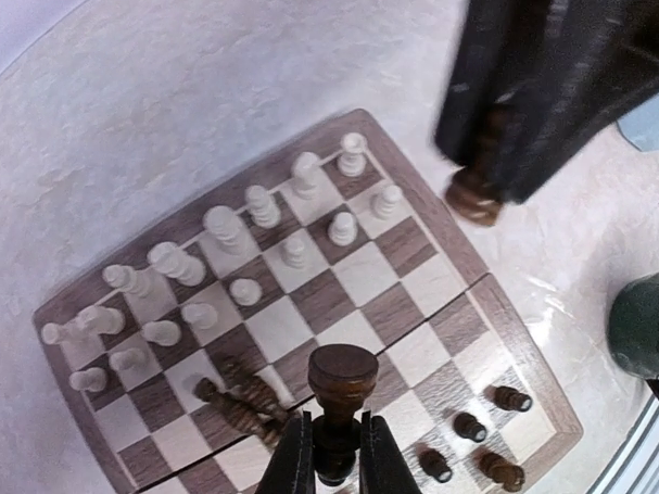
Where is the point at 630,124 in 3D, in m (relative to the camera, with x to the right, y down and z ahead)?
(0.288, -0.117, 0.275)

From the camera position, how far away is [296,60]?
0.30 m

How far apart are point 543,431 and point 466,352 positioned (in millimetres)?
83

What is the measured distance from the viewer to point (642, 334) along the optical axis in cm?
20.4

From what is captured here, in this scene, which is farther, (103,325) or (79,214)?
(79,214)

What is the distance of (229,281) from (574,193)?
279 millimetres

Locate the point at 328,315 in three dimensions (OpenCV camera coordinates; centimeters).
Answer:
(-0.1, 4.0, 22.4)

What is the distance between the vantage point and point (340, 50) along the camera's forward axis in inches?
11.89

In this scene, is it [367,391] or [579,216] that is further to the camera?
[579,216]

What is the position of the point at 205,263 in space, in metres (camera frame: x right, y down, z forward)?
(-0.077, 0.010, 0.230)

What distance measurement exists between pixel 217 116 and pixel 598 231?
1.077 ft

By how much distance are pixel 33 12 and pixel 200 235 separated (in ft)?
1.30

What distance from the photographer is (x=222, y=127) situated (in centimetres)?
28.1

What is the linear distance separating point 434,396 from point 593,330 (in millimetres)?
151

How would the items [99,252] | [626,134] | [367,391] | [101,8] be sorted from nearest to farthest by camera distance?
[367,391]
[99,252]
[626,134]
[101,8]

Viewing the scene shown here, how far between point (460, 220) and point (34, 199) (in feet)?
1.16

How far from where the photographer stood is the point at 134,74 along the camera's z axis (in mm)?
294

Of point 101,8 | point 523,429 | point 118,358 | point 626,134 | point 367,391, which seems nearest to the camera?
point 367,391

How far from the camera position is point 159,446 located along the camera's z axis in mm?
201

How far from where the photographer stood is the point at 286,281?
0.749 feet

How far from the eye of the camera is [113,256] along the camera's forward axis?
0.754ft

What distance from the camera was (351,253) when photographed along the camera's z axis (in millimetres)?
233
